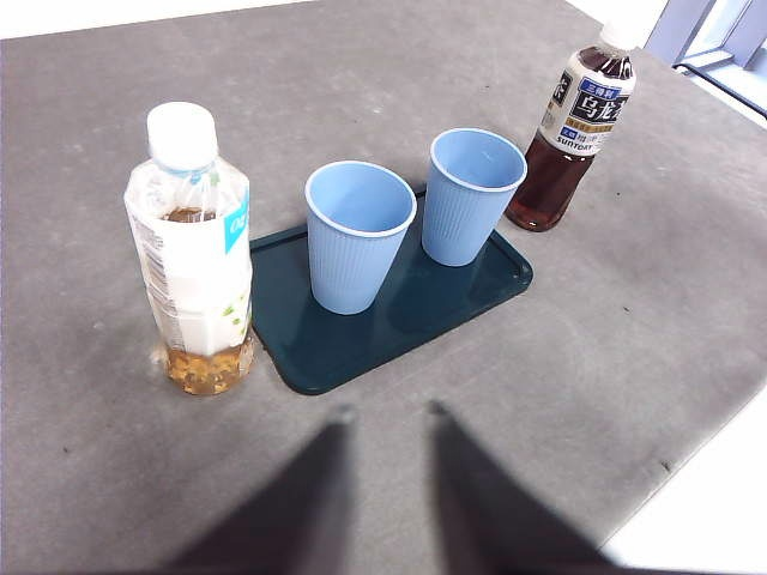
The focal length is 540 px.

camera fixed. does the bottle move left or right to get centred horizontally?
right
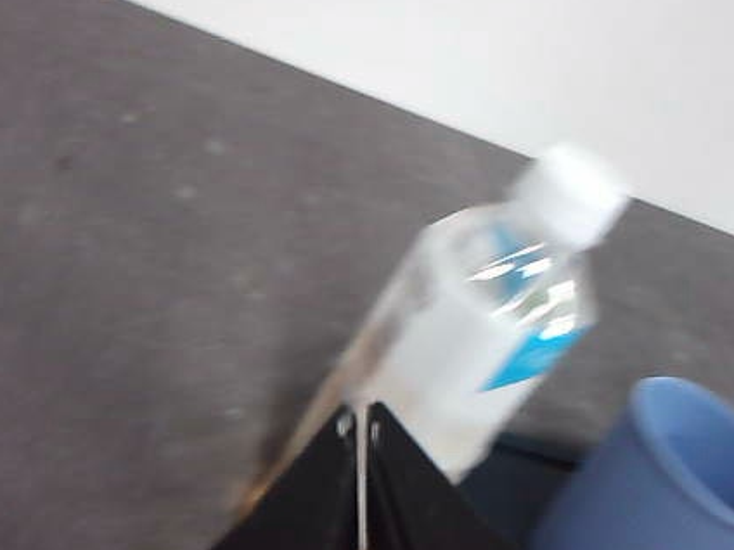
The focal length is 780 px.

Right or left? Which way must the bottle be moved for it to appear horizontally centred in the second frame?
left
